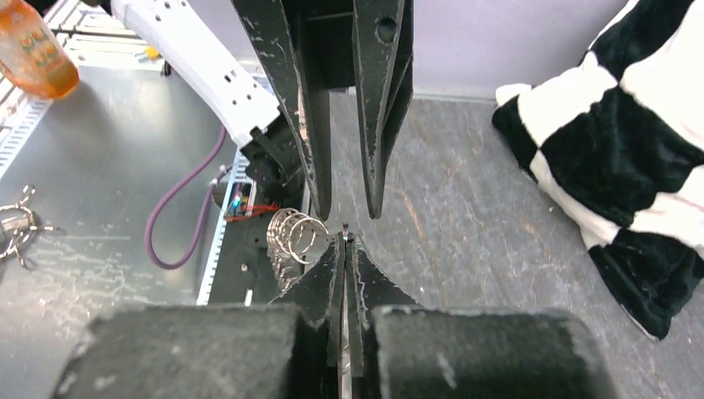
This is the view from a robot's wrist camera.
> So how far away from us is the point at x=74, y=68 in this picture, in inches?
roughly 24.3 in
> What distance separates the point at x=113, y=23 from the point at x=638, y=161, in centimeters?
roughly 94.6 cm
